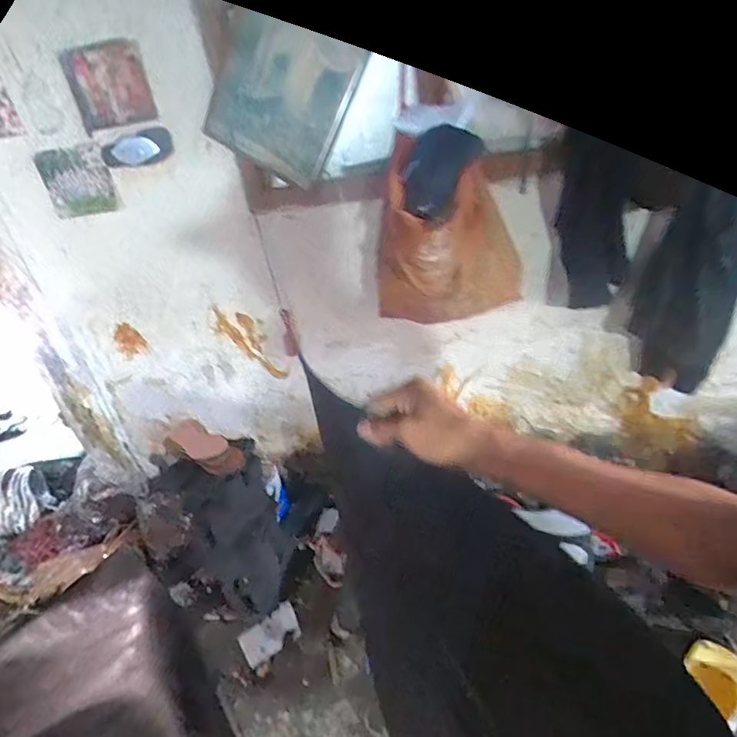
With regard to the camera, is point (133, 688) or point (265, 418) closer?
point (133, 688)

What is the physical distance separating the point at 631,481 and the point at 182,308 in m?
1.576

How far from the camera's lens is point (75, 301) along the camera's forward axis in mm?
1731

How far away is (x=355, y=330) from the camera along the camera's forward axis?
1.473m

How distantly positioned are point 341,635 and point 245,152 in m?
1.449

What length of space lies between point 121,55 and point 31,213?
0.625 meters

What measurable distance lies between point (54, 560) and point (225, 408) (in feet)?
2.982

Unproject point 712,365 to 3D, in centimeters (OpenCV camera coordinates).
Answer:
(92.3, -0.7, 126.7)

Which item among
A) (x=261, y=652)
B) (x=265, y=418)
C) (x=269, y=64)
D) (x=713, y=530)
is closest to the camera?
(x=713, y=530)

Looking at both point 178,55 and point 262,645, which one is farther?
point 262,645

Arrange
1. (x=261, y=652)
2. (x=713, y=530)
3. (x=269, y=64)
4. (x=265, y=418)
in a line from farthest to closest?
(x=265, y=418) > (x=261, y=652) > (x=269, y=64) > (x=713, y=530)

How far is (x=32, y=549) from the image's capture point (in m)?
1.943

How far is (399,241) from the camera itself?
1.045m

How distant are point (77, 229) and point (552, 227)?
1506mm

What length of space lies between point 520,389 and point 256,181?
1.023 m

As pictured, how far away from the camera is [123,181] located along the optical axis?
59.03 inches

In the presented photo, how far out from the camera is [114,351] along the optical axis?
71.26 inches

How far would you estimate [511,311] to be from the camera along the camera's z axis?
4.210ft

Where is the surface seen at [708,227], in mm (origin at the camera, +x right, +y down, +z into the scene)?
(695, -289, 967)

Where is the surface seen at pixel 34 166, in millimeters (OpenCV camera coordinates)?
(-1061, -641, 1498)

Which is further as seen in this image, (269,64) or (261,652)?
(261,652)

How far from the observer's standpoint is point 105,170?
148.9 cm

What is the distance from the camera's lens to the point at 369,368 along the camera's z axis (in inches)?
62.63
